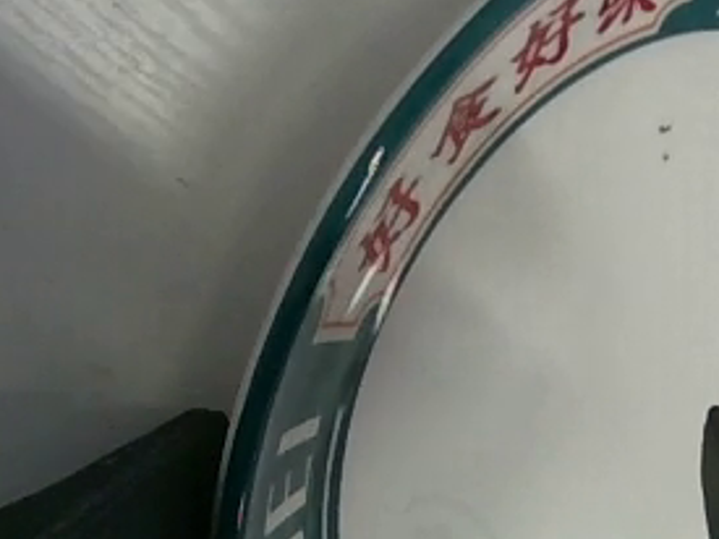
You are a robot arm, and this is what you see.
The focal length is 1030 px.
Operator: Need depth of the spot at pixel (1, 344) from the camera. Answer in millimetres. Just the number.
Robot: 134
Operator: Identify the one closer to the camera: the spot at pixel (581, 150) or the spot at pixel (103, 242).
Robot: spot at pixel (103, 242)
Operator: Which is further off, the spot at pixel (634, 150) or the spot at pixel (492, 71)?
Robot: spot at pixel (634, 150)
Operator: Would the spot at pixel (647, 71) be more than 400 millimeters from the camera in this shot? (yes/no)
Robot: no
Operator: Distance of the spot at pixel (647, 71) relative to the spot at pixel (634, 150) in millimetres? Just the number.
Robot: 14
